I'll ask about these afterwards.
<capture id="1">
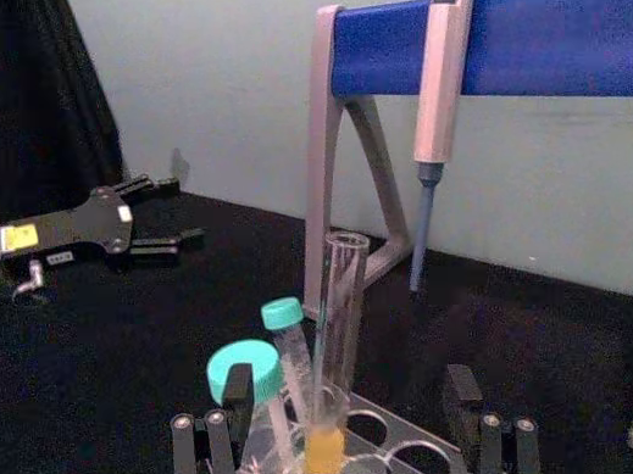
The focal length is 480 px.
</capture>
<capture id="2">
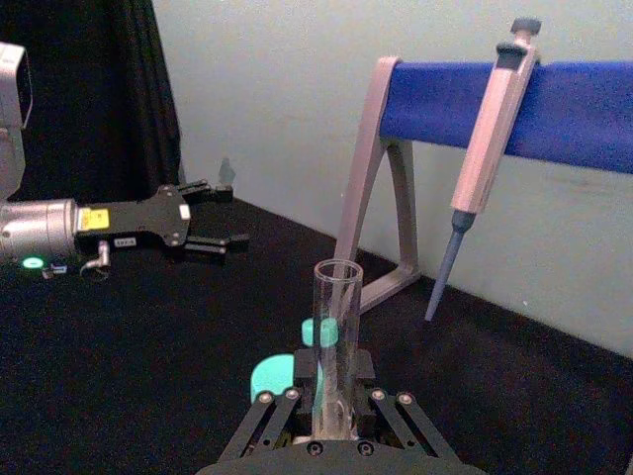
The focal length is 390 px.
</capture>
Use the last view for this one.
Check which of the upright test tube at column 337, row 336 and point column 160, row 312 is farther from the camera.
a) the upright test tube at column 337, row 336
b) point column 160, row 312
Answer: b
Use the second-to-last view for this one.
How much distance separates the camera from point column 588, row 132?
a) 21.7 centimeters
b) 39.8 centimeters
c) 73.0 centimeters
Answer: b
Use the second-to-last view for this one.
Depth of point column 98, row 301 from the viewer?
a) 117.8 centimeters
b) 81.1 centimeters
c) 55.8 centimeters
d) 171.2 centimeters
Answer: c
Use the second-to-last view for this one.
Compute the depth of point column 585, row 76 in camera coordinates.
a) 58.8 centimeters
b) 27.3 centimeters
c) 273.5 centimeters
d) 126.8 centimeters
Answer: b
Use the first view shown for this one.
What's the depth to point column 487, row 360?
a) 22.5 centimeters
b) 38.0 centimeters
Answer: b
